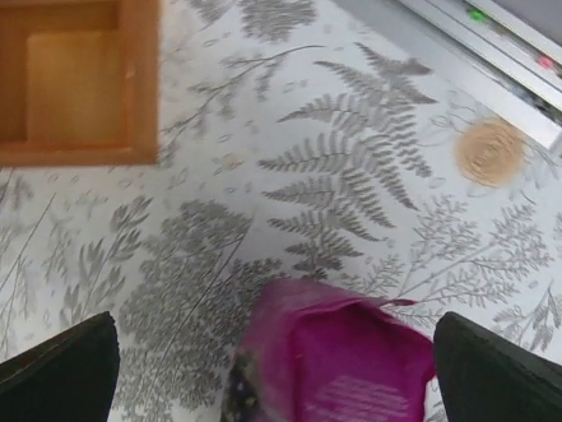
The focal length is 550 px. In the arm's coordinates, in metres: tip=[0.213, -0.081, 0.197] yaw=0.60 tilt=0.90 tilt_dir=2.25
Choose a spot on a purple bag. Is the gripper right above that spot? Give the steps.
Purple bag: at (330, 374)
Where the gripper would land: (295, 308)
Error right in the picture ≈ 0.013 m
Error up in the picture ≈ -0.025 m
Picture right, in the arm's axes = (cos(yaw), sin(yaw)) = (cos(0.60), sin(0.60)) = (0.825, 0.565)
Picture up, in the arm's axes = (-sin(yaw), cos(yaw)) = (-0.565, 0.825)
Move = error right × picture right + error up × picture up = 0.013 × (0.825, 0.565) + (-0.025) × (-0.565, 0.825) = (0.025, -0.013) m
Goal = tip + move = (0.213, -0.081) + (0.025, -0.013) = (0.238, -0.094) m
Distance to move = √(0.025² + (-0.013)²) = 0.028 m
Lined up (within 0.02 m)? 0.028 ≥ 0.02, so no
